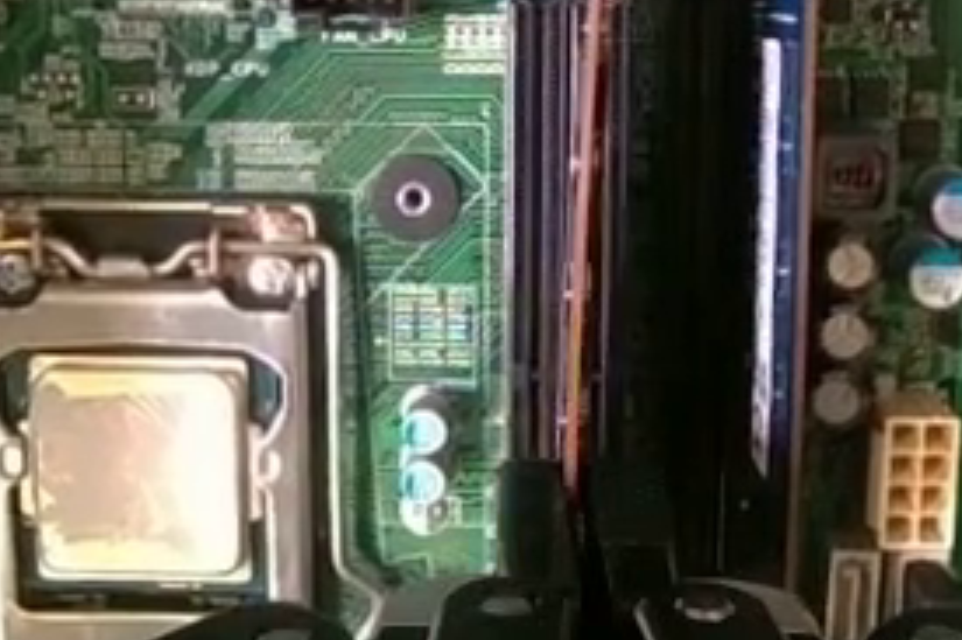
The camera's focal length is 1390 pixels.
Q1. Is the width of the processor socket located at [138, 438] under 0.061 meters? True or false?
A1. True

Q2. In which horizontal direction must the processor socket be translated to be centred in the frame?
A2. right

